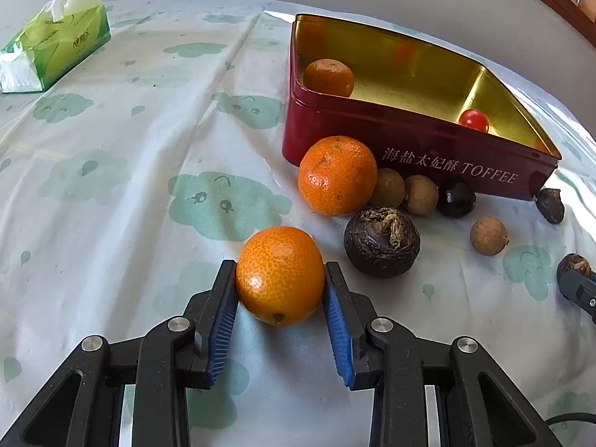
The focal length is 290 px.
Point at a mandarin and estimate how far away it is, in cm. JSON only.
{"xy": [278, 271], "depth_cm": 9.5}
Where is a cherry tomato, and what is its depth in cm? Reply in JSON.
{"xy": [471, 118], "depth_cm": 21.5}
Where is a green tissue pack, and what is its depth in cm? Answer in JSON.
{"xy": [69, 28], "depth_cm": 22.3}
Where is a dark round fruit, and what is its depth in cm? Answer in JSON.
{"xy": [382, 241], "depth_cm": 12.4}
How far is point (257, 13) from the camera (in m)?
0.394
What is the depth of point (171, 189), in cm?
15.4
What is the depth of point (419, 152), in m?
0.162
